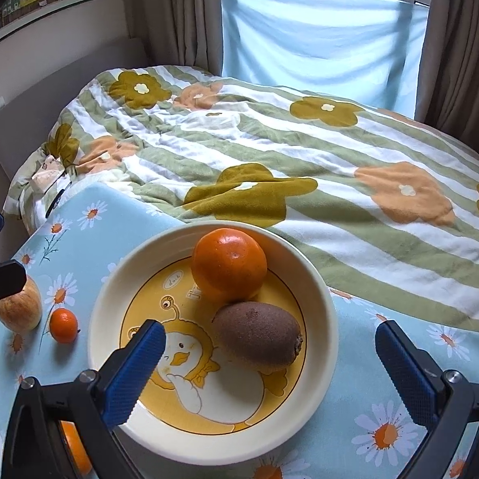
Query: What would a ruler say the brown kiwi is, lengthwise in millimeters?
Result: About 64 mm.
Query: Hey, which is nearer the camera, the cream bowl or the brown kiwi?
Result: The brown kiwi.
